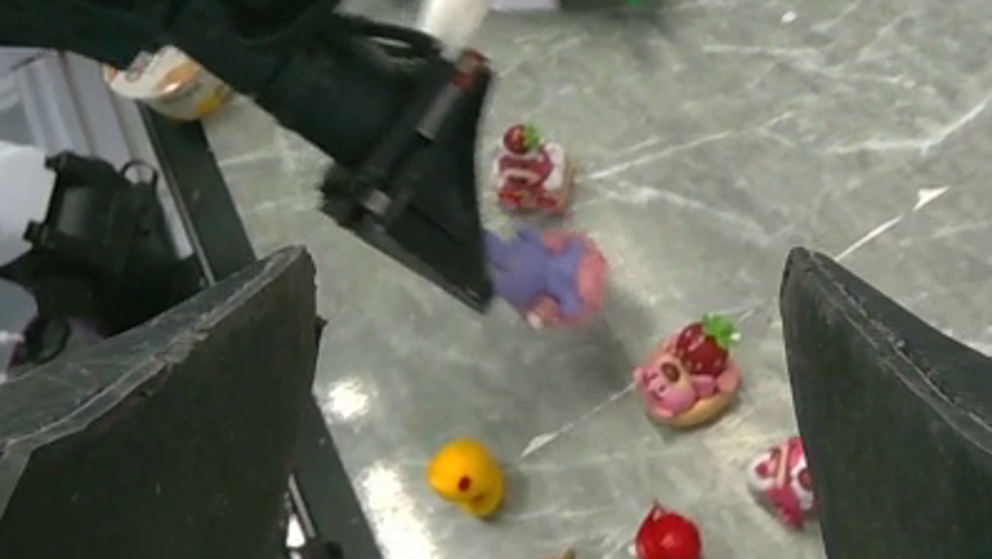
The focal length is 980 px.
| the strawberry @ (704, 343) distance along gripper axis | 19.9 cm. |
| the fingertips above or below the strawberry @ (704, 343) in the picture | Above. |
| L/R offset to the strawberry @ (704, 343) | 7.5 cm right. |
